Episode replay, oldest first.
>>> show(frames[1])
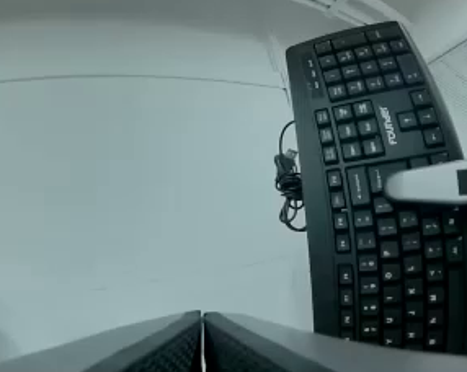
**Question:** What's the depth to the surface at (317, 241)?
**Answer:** 0.23 meters

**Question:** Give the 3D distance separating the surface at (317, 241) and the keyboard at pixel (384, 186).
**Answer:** 0.08 meters

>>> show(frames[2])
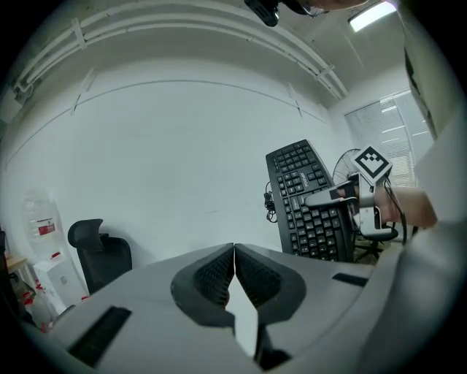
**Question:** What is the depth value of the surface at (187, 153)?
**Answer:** 0.64 meters

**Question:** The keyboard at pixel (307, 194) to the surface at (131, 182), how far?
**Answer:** 0.83 meters

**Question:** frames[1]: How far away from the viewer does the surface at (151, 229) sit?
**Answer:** 1.05 meters

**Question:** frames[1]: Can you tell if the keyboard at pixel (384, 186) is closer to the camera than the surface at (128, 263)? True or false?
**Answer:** true

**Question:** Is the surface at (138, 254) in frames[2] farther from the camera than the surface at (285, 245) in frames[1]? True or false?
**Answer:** false

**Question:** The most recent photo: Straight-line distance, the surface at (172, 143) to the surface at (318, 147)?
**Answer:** 1.60 meters

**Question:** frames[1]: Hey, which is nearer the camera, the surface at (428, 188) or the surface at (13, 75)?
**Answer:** the surface at (428, 188)

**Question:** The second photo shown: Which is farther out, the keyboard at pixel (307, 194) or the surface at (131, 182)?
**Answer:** the surface at (131, 182)

